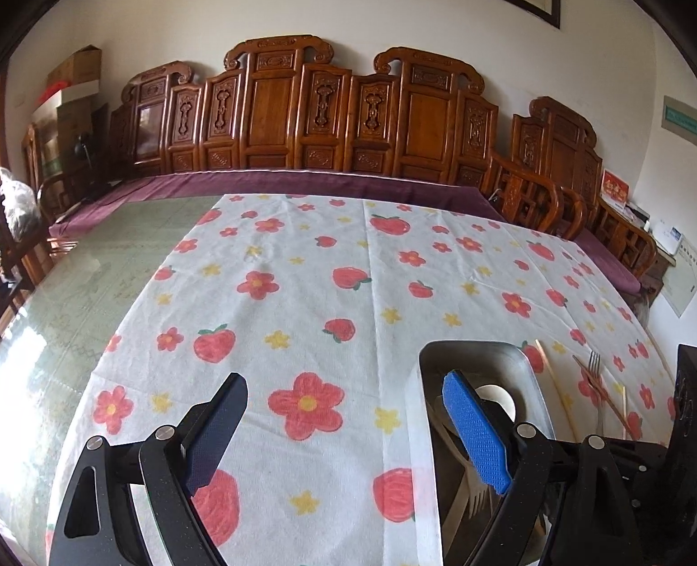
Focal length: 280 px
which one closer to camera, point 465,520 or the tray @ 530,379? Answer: point 465,520
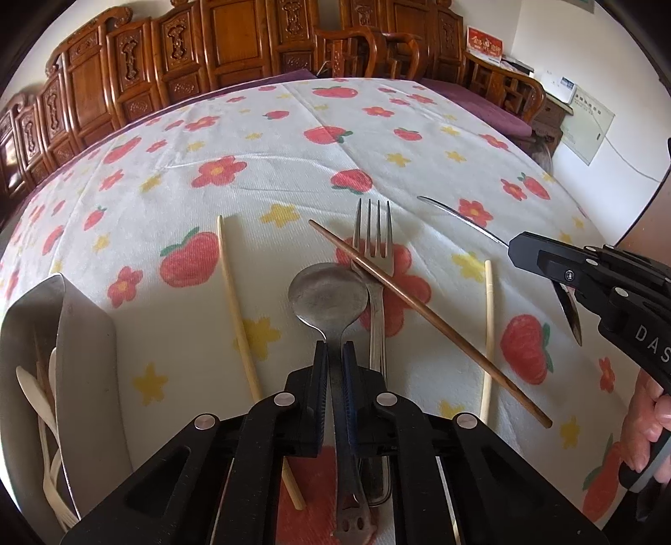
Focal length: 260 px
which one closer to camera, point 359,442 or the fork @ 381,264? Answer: point 359,442
